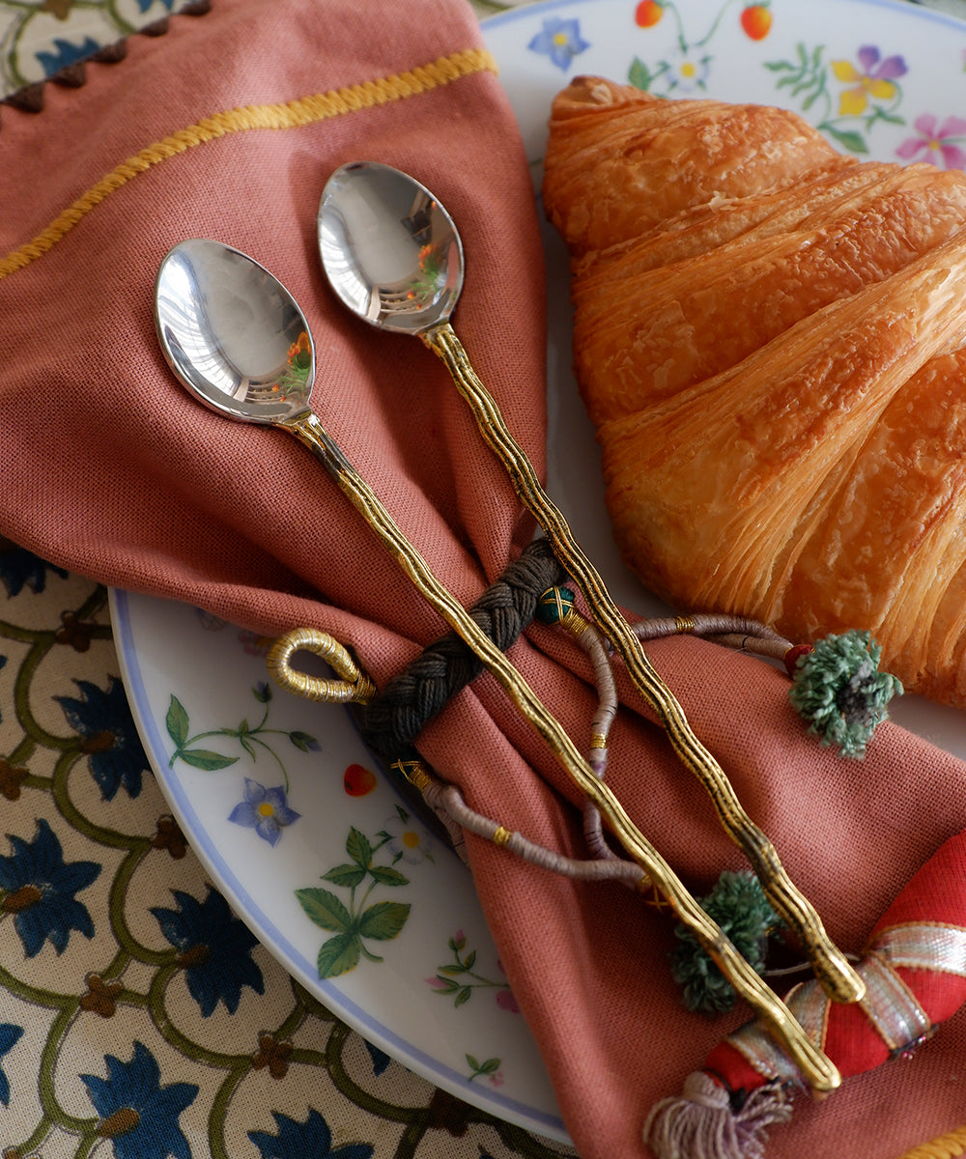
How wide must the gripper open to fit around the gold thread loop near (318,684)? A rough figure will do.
1 cm
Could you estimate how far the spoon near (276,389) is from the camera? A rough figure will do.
21 cm
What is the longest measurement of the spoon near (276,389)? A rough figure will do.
17 cm
